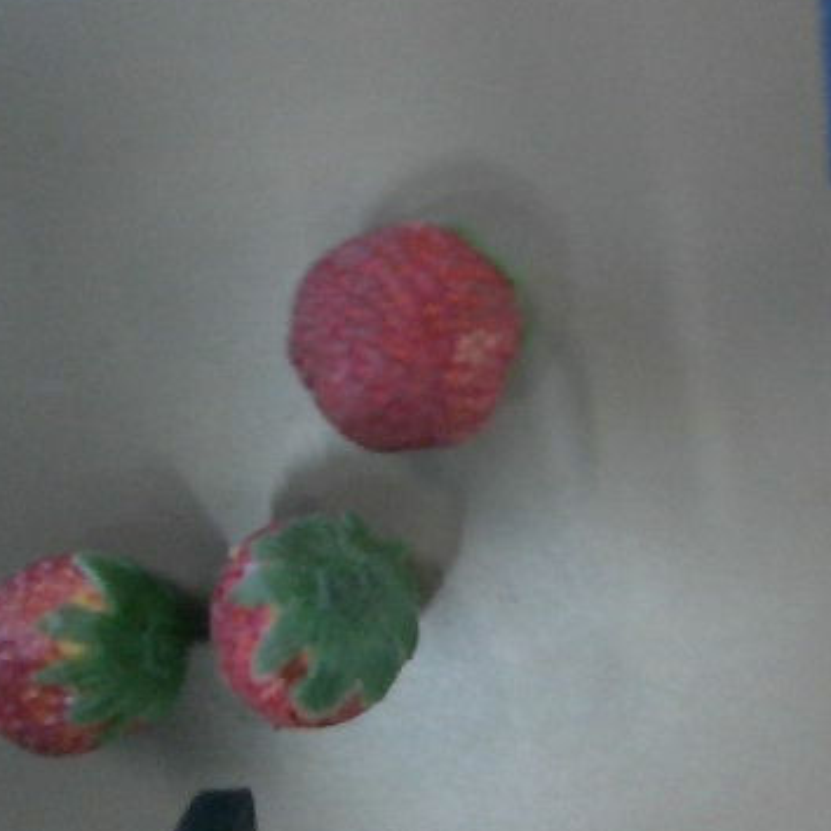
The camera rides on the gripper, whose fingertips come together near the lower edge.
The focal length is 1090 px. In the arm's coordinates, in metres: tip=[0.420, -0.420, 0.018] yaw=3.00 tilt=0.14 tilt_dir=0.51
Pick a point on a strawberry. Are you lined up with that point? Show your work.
Strawberry: at (404, 343)
Spot straight below the gripper: (586, 747)
Gap right in the picture ≈ -0.020 m
Gap up in the picture ≈ 0.071 m
Picture right, in the arm's axes = (cos(yaw), sin(yaw)) = (cos(3.00), sin(3.00)) = (-0.990, 0.141)
Picture up, in the arm's axes = (-sin(yaw), cos(yaw)) = (-0.141, -0.990)
Move = gap right · picture right + gap up · picture up = -0.020 · (-0.990, 0.141) + 0.071 · (-0.141, -0.990) = (0.010, -0.073) m
Target = tip + move = (0.420, -0.420) + (0.010, -0.073) = (0.430, -0.493) m
Distance to move = √(0.010² + (-0.073)²) = 0.074 m
Lined up (within 0.02 m)? 0.074 ≥ 0.02, so no
